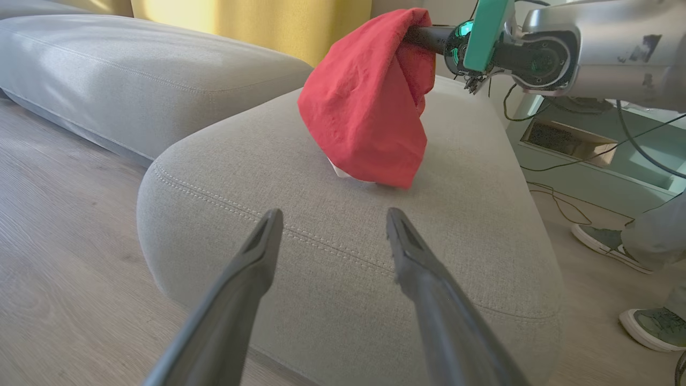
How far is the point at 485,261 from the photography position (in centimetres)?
25.7

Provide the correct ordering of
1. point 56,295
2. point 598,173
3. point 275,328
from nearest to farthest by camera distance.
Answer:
point 275,328 → point 56,295 → point 598,173

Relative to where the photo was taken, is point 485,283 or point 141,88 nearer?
point 485,283

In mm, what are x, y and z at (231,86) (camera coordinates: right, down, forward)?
(-260, -236, 621)

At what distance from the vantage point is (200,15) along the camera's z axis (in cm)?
107.8

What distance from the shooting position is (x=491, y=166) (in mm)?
404

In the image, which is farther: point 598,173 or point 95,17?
point 598,173

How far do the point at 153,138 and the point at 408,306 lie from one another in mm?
712

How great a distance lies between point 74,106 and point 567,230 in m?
1.689

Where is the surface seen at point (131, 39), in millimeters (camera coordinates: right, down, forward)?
(-596, -417, 720)

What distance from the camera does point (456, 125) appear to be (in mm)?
531

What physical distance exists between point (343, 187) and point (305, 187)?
4.4cm

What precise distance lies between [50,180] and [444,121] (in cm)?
107.1

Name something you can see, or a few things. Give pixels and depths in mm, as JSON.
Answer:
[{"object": "red garment", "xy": [370, 106], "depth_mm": 257}]

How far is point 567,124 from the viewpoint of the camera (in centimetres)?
112.8

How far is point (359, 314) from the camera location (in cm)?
25.4

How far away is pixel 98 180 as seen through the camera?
29.73 inches

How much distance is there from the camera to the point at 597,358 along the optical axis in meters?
0.558
